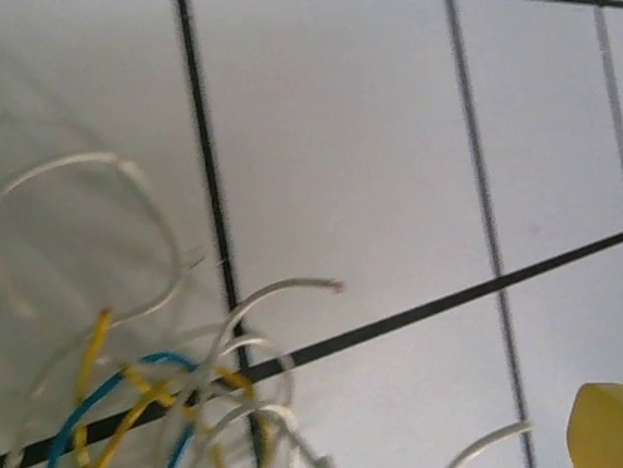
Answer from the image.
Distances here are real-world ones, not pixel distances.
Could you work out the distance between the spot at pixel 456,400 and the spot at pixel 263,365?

They're about 72 millimetres apart.

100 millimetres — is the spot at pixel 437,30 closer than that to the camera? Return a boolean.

false

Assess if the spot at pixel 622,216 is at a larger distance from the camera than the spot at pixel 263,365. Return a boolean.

true

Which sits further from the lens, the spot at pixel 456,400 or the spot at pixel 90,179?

the spot at pixel 456,400

